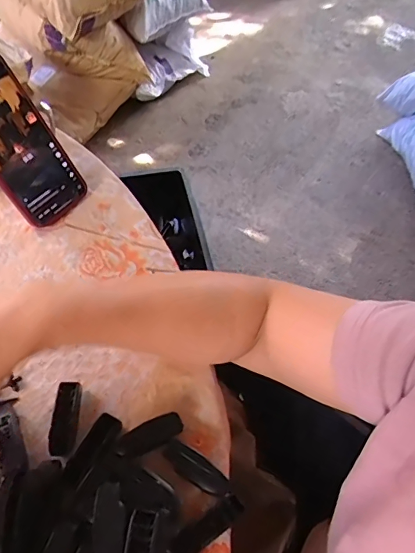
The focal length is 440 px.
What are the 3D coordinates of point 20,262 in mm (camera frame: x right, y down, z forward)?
(-184, -14, 428)

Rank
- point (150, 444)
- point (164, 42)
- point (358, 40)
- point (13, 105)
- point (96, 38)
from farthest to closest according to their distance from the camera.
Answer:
1. point (358, 40)
2. point (164, 42)
3. point (96, 38)
4. point (13, 105)
5. point (150, 444)

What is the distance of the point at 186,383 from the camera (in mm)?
369

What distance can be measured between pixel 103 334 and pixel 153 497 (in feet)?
0.374

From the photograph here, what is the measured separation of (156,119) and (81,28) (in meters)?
0.447

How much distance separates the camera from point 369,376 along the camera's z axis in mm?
301

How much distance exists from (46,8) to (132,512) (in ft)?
4.406

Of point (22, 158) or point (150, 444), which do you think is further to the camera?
point (22, 158)

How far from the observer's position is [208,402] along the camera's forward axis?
363 millimetres

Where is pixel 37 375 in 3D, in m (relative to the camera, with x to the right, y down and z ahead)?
(-0.142, 0.083, 0.366)

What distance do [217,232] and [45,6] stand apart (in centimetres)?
80.0

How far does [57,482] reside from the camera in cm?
30.5

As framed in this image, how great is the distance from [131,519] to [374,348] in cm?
19.4

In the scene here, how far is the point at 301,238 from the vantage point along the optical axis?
57.87 inches

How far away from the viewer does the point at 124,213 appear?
1.565ft

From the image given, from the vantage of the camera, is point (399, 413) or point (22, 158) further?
point (22, 158)

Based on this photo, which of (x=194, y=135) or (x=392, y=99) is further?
(x=392, y=99)

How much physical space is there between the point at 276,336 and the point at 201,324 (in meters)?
0.065

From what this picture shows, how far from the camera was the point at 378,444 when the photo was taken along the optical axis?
0.303 meters

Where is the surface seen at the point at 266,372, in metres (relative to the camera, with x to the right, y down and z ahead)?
(0.052, 0.085, 0.388)

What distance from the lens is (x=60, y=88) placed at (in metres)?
1.449

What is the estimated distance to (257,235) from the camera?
1.454m

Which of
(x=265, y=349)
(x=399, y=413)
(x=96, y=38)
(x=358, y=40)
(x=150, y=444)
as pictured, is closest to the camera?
(x=399, y=413)
